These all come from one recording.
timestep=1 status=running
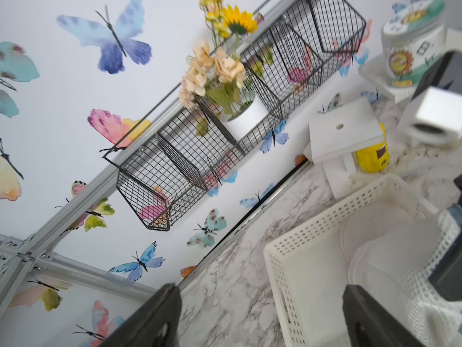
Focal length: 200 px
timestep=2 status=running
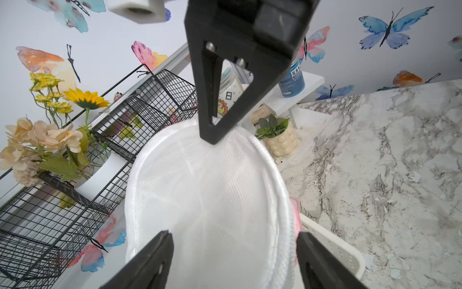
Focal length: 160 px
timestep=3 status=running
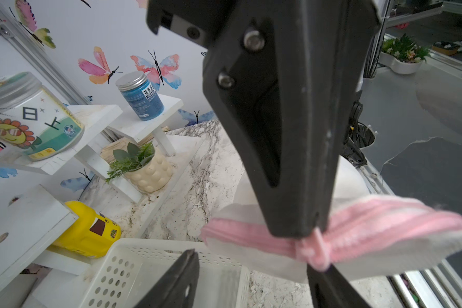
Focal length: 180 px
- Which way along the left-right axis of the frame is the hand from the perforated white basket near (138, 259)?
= right
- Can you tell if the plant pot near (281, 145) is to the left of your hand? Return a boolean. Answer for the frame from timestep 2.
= false
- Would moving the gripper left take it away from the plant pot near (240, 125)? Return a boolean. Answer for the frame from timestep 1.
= false
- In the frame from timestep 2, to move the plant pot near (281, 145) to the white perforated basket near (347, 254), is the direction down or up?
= down
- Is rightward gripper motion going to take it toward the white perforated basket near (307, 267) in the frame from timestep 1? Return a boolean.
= true
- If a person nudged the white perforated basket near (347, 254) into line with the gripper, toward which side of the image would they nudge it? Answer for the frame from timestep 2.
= left
